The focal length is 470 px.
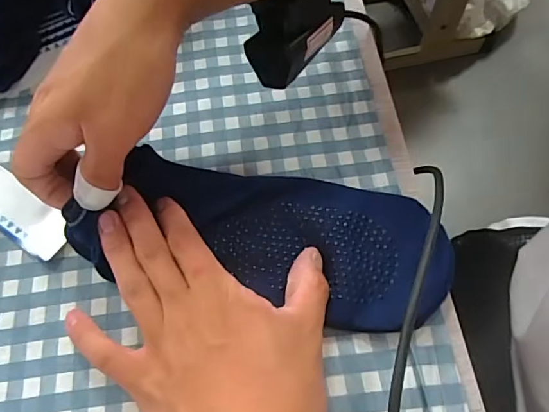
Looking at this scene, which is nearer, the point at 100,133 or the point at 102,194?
the point at 100,133

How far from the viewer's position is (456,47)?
52.48 inches

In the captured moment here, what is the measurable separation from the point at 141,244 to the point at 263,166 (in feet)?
0.334

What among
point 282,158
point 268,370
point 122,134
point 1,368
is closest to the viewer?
point 268,370

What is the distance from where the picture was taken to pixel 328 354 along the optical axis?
26.0 centimetres

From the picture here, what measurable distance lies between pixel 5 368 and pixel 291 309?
6.60 inches

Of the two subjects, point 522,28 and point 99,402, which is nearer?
point 99,402

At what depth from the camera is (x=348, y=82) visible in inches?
13.78

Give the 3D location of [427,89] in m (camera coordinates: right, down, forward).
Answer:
(0.426, -0.326, 1.353)

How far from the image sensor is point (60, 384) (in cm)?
25.0

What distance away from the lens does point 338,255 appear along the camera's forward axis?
0.275 meters

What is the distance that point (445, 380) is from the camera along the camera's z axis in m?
0.254

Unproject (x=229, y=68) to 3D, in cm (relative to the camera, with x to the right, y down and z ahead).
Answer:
(-3.5, -10.6, 35.8)

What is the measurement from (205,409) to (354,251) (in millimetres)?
126

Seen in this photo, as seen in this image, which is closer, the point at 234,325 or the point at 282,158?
the point at 234,325

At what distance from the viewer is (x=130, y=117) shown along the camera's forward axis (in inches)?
8.82

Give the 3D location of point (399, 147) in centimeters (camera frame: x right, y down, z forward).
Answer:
(8.3, -3.9, 32.2)

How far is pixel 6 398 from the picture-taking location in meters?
0.246

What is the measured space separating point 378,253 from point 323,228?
0.116ft

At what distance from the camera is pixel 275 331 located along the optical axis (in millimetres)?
222

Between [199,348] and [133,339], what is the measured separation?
6.5 centimetres

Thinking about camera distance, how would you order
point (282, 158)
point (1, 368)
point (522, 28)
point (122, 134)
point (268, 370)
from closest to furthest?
point (268, 370)
point (122, 134)
point (1, 368)
point (282, 158)
point (522, 28)

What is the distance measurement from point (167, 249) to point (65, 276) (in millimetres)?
76
